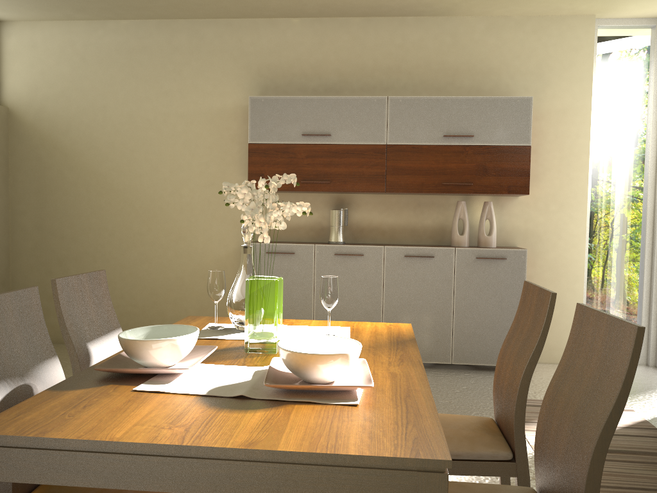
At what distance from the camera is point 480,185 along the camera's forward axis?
4.63 metres

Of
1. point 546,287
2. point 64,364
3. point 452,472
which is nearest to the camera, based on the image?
point 452,472

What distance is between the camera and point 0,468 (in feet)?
3.88

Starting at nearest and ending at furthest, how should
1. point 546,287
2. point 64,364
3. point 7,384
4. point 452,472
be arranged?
point 7,384
point 452,472
point 64,364
point 546,287

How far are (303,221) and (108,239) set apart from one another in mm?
1828

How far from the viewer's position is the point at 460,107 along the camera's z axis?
15.1 feet

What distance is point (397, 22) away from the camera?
495 centimetres

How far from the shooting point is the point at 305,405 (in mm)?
1390

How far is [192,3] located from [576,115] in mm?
3370

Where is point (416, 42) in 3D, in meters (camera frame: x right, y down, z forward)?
(0.76, -1.77, 4.95)

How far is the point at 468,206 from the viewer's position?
4.98 meters

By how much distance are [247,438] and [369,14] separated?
14.6 ft

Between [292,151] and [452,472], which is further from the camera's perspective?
[292,151]

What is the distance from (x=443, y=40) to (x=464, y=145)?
101 centimetres

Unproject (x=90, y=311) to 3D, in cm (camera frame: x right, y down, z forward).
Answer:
(-90, 25, 216)

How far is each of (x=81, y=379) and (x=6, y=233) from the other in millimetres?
4444

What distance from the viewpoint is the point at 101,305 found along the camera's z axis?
224 cm

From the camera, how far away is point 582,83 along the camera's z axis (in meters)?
4.84

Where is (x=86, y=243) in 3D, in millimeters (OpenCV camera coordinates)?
(-2258, -27, 5305)

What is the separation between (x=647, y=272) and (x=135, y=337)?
15.3ft

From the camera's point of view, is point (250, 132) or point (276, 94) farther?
point (276, 94)

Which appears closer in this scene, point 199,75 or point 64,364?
point 64,364

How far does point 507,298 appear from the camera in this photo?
4651mm
